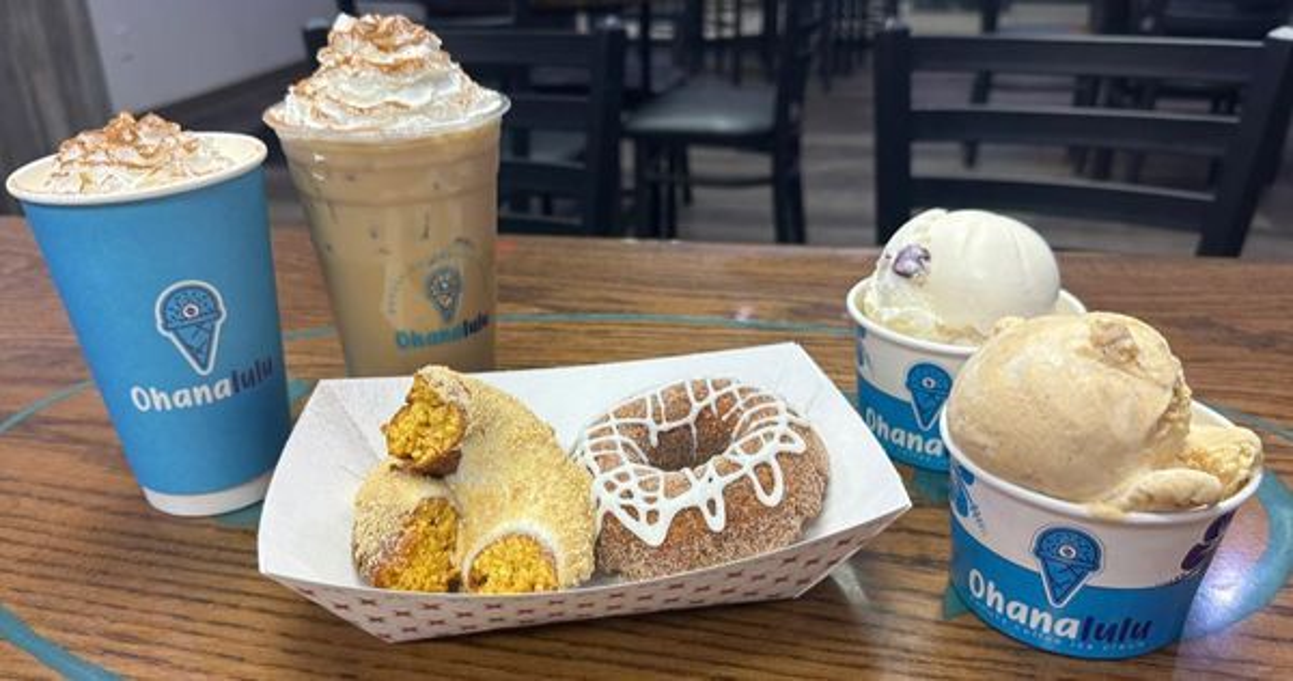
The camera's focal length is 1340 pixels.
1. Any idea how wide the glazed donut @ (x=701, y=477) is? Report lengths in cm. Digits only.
8.1
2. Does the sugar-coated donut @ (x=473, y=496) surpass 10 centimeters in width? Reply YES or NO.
NO
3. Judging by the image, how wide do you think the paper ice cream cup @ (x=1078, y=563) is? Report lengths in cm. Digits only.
8.8
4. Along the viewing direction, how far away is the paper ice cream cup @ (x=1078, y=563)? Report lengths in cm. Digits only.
41.5
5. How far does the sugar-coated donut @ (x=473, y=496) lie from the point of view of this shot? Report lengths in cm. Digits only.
45.9
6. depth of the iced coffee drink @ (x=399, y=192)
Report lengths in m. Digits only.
0.538
